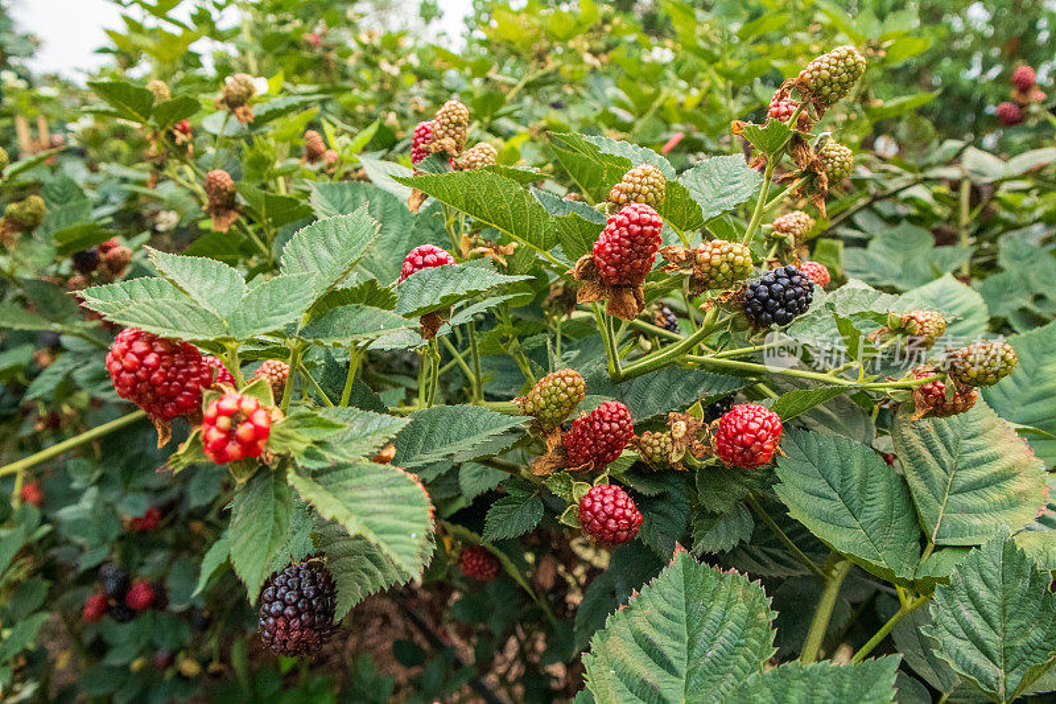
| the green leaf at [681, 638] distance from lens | 0.198 m. |
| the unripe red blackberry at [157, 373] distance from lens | 0.171 m. |
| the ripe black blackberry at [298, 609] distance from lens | 0.208 m. |
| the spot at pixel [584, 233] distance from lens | 0.212 m. |
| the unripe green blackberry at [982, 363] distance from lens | 0.217 m. |
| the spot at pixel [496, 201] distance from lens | 0.219 m. |
